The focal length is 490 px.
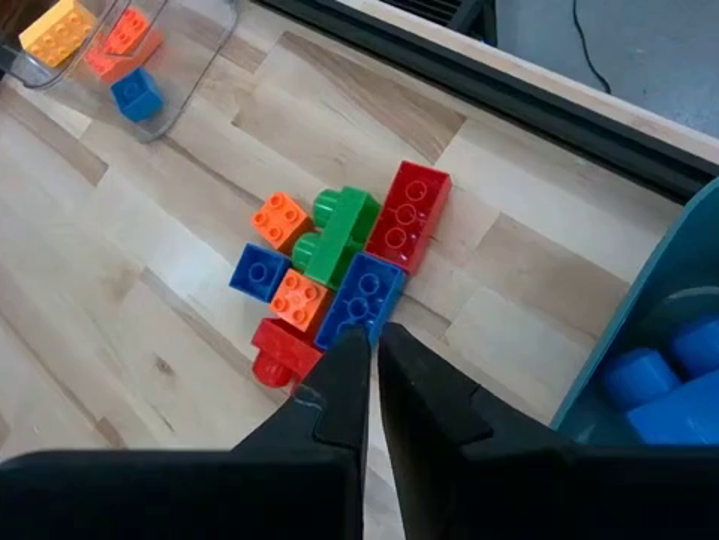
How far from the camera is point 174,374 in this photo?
35.2cm

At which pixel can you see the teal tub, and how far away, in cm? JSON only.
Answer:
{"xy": [697, 257], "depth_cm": 22.6}

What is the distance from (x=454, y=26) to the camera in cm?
69.8

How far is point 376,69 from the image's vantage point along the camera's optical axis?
0.35 m

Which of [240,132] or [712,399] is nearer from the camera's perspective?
[712,399]

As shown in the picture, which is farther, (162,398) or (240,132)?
(240,132)

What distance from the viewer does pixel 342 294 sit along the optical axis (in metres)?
0.30

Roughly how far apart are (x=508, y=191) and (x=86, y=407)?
13.76 inches

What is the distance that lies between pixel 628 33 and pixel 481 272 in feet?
3.79

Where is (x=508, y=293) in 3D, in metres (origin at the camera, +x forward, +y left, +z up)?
(0.297, -0.089, -0.014)

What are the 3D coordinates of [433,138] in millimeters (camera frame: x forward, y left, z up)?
(331, -50, 89)

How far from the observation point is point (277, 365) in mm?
303

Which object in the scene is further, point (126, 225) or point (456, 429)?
point (126, 225)

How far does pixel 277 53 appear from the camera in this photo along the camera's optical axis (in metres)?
0.39

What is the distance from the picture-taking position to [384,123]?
0.34 metres

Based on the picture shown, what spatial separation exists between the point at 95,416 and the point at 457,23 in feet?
2.19

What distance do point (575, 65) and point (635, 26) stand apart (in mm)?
153

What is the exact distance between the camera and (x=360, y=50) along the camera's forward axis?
0.36m
